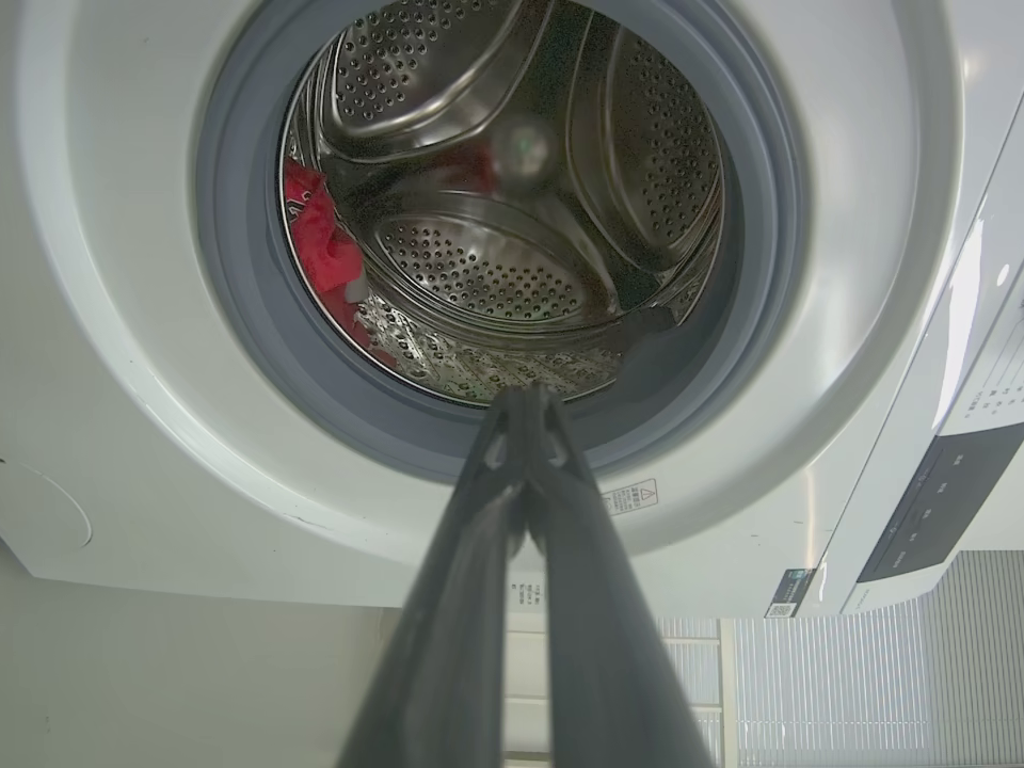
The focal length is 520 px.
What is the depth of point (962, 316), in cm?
29.3
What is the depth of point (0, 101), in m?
0.244
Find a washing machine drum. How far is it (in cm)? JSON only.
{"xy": [498, 206], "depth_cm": 68.3}
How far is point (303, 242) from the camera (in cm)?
42.7
